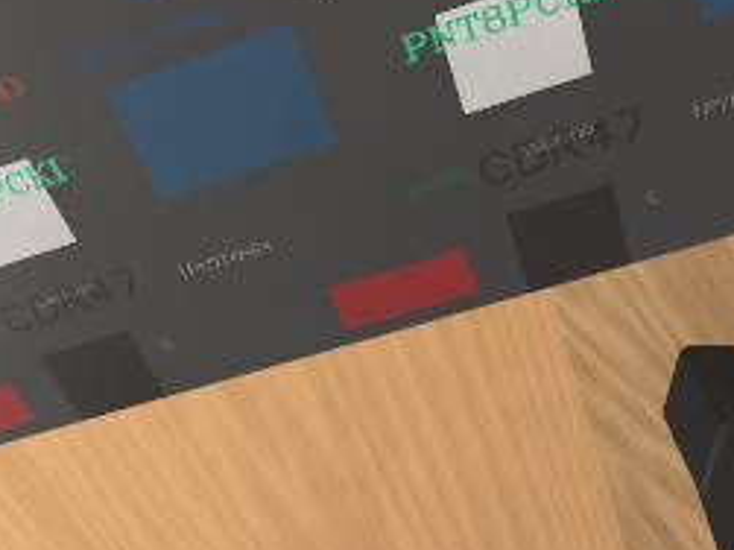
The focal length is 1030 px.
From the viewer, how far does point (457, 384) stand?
0.309 metres

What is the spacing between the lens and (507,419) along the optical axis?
319mm

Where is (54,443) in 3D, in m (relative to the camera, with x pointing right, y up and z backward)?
(-0.095, -0.051, -0.310)

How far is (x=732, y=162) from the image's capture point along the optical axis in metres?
0.198

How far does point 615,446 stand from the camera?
0.331m

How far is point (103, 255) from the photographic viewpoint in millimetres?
198

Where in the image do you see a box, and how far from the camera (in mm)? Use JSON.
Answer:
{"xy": [279, 13], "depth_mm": 170}

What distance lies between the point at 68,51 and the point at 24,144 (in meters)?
0.021

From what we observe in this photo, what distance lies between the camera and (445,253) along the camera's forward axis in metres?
0.205

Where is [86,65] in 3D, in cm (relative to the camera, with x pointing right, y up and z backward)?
(-4.8, 3.6, -17.3)

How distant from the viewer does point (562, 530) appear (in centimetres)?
35.4

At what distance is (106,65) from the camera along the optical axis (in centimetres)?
17.3
